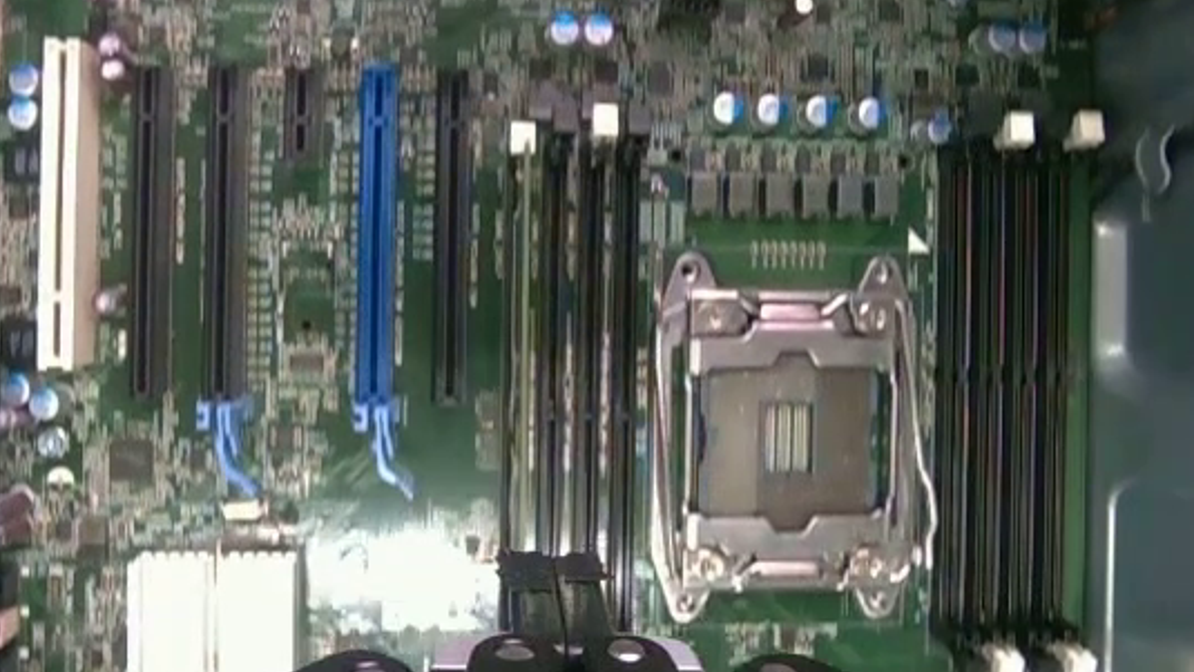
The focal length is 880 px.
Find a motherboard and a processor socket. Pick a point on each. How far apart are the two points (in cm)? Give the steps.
Motherboard: pixel (425, 255), depth ≈ 24.7 cm
Processor socket: pixel (786, 389), depth ≈ 24.8 cm
Offset across the image ≈ 10.9 cm
Depth offset = 24.8 - 24.7 = 0.1 cm
Total distance = √(offset across the image² + depth offset²) = √(10.9² + 0.1²) = 10.9 cm
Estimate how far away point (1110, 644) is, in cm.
24.8
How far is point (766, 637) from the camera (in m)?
0.251
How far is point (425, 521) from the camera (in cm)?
24.6
